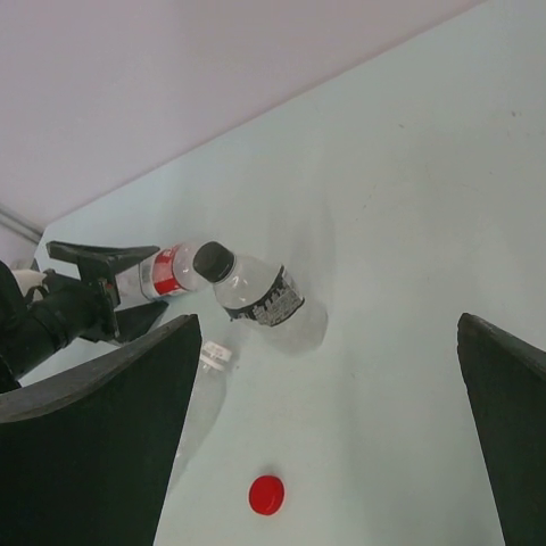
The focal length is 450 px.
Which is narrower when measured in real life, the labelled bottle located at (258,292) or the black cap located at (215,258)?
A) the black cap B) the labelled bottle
A)
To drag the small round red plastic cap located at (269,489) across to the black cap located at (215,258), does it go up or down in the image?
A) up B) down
A)
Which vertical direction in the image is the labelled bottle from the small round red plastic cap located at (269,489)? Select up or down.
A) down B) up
B)
